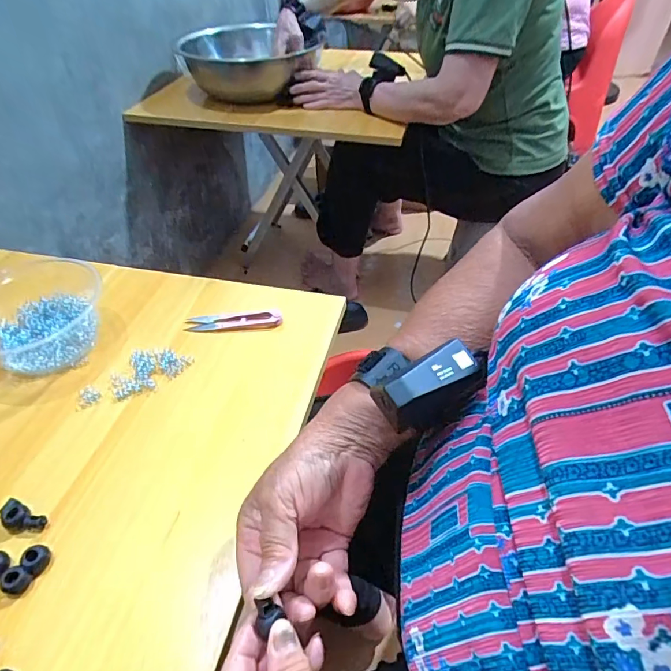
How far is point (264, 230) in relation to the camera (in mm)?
1323

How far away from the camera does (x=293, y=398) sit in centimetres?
43.0

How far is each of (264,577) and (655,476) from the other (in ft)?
0.68

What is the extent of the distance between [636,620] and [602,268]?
13.0cm

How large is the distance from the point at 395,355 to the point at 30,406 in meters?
0.34

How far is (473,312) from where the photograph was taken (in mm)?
318

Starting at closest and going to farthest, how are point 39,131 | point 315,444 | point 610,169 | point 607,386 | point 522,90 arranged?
point 607,386 → point 610,169 → point 315,444 → point 39,131 → point 522,90

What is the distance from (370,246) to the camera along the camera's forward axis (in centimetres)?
145.8

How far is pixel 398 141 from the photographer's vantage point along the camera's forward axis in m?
0.89

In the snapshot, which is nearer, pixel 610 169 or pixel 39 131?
pixel 610 169

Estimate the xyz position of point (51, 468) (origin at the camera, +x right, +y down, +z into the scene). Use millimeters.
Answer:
(-237, 111, 374)

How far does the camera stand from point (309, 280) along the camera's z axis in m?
1.31

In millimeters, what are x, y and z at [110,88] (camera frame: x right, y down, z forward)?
(-433, -474, 863)

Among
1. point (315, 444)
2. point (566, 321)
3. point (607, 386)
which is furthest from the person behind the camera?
point (315, 444)

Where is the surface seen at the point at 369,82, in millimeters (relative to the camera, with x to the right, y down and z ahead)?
(69, -511, 907)

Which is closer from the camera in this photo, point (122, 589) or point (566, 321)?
point (566, 321)

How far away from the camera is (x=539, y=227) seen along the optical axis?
303 mm

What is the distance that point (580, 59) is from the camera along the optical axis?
1537 millimetres

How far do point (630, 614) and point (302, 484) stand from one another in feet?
0.60

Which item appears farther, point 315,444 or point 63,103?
point 63,103

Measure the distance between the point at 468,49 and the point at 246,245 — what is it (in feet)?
2.59

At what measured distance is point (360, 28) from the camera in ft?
5.27

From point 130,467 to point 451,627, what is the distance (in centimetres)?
27.9
